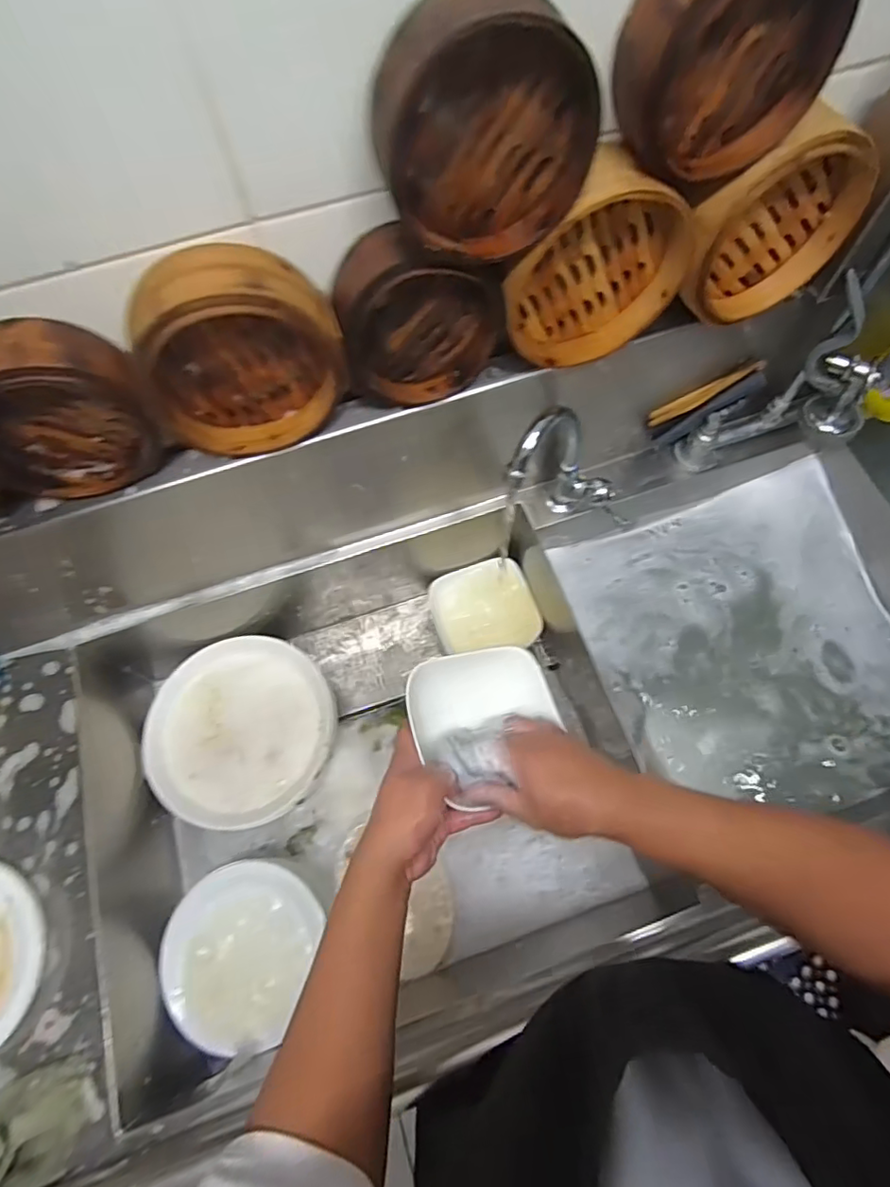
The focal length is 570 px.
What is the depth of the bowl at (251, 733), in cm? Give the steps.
Edge pixels: (142, 733), (336, 733)
Real span ≈ 26.9 cm
Apparent span = 336 − 142 = 194 px
Depth = focal length × real span / apparent span = 570 × 26.9 / 194 = 79.0 cm
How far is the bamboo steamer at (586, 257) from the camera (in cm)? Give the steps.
Edge pixels: (664, 184), (534, 366)
Real span ≈ 19.8 cm
Apparent span = √((664 − 534)² + (366 − 184)²) = 224 px
Depth = focal length × real span / apparent span = 570 × 19.8 / 224 = 50.4 cm
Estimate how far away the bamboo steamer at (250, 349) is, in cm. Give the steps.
Edge pixels: (130, 346), (343, 346)
Real span ≈ 18.0 cm
Apparent span = 343 − 130 = 213 px
Depth = focal length × real span / apparent span = 570 × 18.0 / 213 = 48.2 cm
